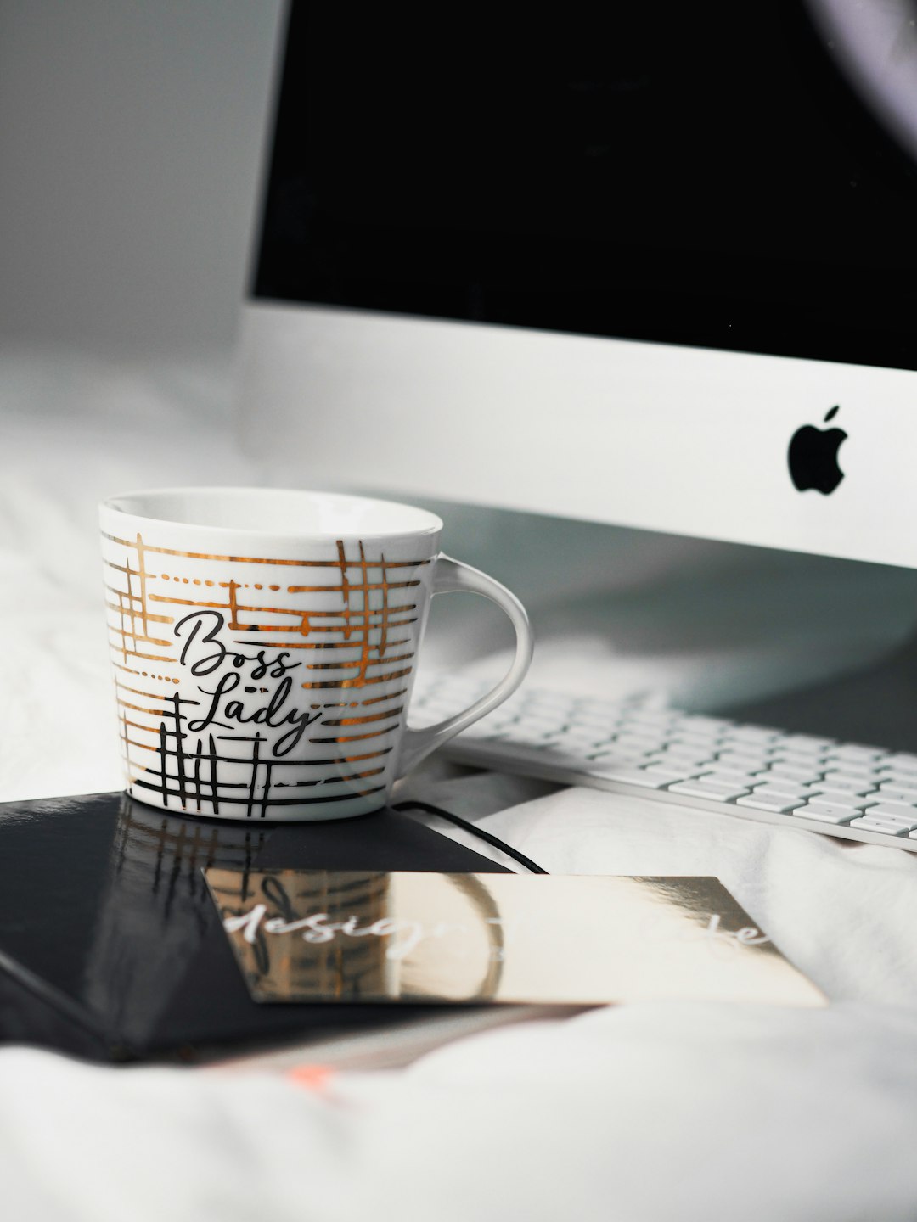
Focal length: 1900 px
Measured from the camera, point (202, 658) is 50 cm away.
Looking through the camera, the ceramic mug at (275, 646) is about 50 cm away.
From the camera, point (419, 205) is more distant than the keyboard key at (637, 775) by 13 cm.
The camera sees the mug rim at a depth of 57 cm.
